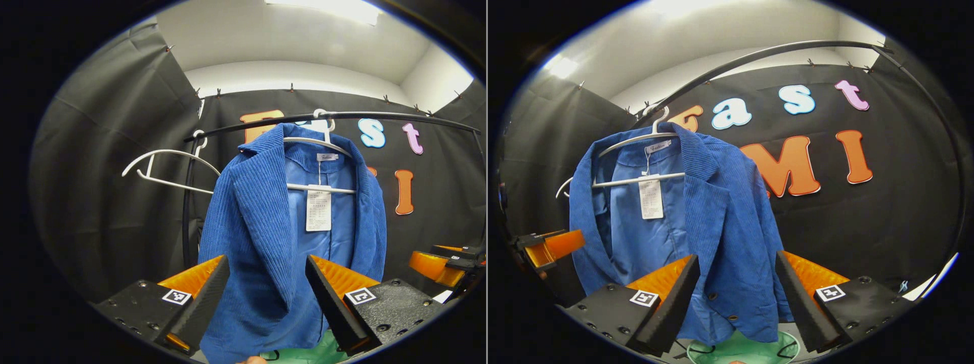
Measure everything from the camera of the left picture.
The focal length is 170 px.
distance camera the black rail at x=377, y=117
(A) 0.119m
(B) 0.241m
(B) 0.241m
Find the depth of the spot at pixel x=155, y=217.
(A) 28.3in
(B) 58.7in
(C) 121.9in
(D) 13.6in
(A) 28.3in
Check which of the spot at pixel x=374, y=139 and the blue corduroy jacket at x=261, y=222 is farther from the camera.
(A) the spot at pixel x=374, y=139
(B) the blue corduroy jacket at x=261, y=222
(A) the spot at pixel x=374, y=139
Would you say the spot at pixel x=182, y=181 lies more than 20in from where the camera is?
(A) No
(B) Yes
(B) Yes
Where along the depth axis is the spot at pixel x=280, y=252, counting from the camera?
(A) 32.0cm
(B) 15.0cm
(B) 15.0cm
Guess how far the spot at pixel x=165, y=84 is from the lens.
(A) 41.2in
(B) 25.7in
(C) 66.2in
(B) 25.7in
